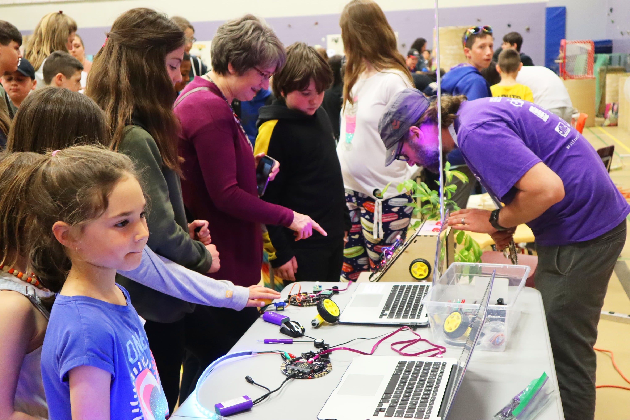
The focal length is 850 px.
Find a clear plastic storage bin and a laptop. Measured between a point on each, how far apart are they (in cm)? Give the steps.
Clear plastic storage bin: pixel (467, 299), depth ≈ 207.4 cm
Laptop: pixel (393, 298), depth ≈ 220.5 cm
Difference in the image plane ≈ 17.0 cm
Depth difference = 220.5 − 207.4 = 13.1 cm
Straight-line distance = √(difference in the image plane² + depth difference²) = √(17.0² + 13.1²) = 21.5 cm
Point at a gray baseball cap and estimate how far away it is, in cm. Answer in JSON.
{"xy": [400, 120], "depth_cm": 226.9}
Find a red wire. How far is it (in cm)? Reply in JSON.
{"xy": [391, 345], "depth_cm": 196.6}
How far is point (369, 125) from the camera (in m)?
2.918
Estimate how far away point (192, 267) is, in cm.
205.4
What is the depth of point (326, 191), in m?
2.666
